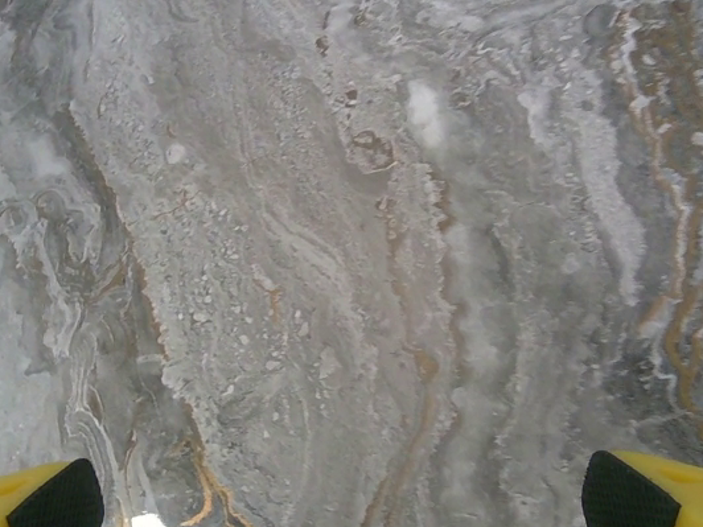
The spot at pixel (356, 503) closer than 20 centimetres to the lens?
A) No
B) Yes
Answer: B
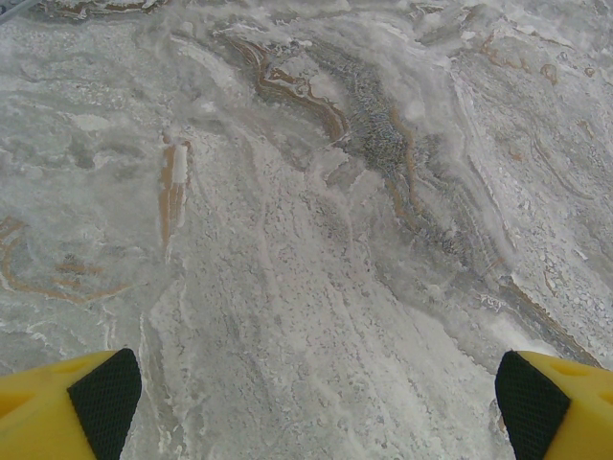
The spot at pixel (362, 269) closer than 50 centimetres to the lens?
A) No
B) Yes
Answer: B
